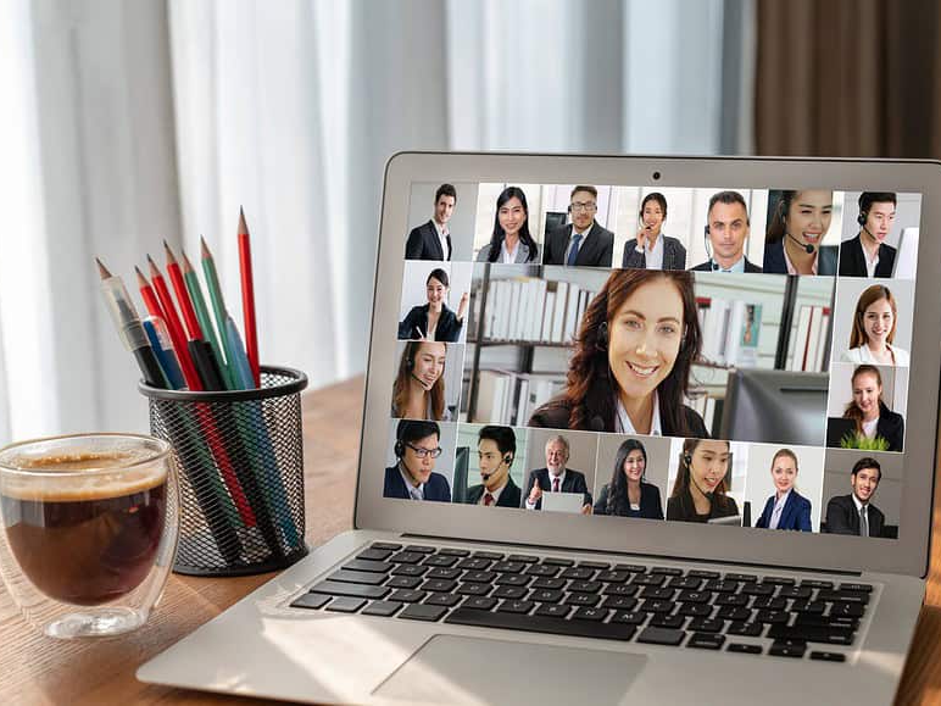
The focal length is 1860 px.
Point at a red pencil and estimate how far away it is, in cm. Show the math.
Position in the image: (248, 300)
Edges: (240, 207), (255, 385)
Apparent size = √((255 − 240)² + (385 − 207)²) = 179 px
Physical size ≈ 9.5 cm
Depth = focal length × physical size / apparent size = 1860 × 9.5 / 179 = 98.7 cm
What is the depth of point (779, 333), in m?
0.977
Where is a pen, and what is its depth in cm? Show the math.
Position in the image: (131, 327)
Edges: (96, 259), (160, 388)
Apparent size = √((160 − 96)² + (388 − 259)²) = 144 px
Physical size ≈ 7.5 cm
Depth = focal length × physical size / apparent size = 1860 × 7.5 / 144 = 96.9 cm
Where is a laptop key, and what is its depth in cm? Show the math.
Position in the image: (541, 624)
Edges: (447, 616), (634, 632)
Apparent size = √((634 − 447)² + (632 − 616)²) = 188 px
Physical size ≈ 8.9 cm
Depth = focal length × physical size / apparent size = 1860 × 8.9 / 188 = 88.1 cm
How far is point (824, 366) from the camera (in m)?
0.968
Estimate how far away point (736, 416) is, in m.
0.973
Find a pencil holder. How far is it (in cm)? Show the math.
Position in the image: (235, 474)
Edges: (230, 392), (244, 573)
Apparent size = √((244 − 230)² + (573 − 392)²) = 182 px
Physical size ≈ 9.5 cm
Depth = focal length × physical size / apparent size = 1860 × 9.5 / 182 = 97.1 cm
